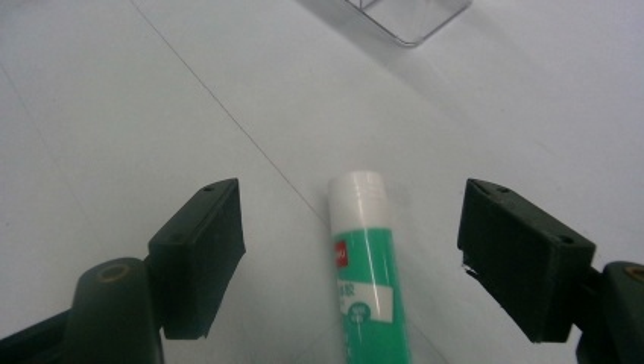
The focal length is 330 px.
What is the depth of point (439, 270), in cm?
14.9
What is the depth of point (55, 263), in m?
0.163
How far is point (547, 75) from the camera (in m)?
0.182
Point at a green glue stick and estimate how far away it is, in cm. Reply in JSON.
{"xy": [368, 266], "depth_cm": 12.7}
